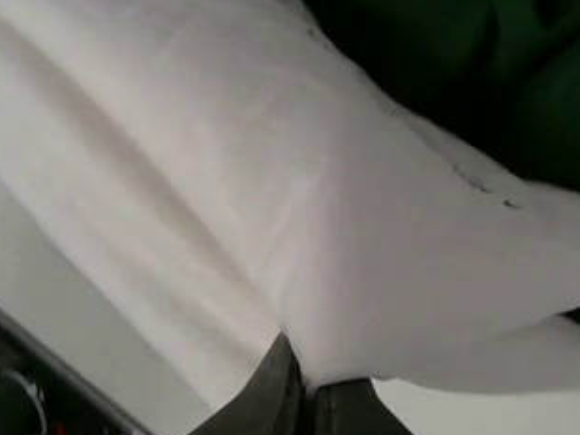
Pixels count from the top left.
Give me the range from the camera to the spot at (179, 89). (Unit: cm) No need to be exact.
About 18 cm.
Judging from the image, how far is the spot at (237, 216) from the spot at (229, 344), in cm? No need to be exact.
About 3 cm.
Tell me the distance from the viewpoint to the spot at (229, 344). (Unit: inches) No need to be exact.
About 6 in.
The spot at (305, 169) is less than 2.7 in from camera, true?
No.
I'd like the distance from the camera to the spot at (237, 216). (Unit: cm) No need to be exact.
About 16 cm.
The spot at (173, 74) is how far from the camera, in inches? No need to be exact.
About 7 in.
